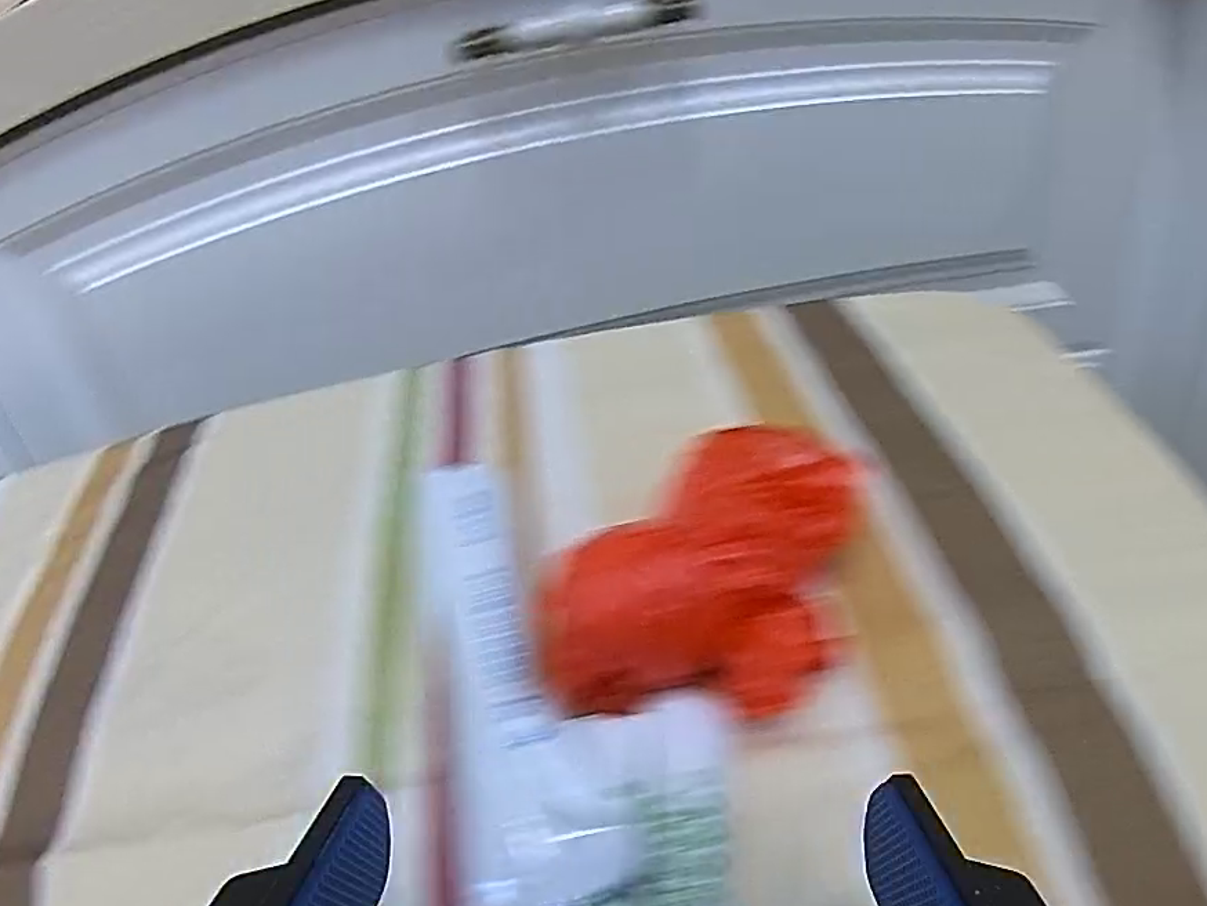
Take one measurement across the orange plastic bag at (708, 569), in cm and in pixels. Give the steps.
Physical size ≈ 6.1 cm
Edges: (557, 564), (812, 574)
Apparent size = √((812 - 557)² + (574 - 564)²) = 255 px
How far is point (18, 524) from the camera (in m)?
0.321
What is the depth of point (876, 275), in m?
0.509
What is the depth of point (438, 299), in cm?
45.1
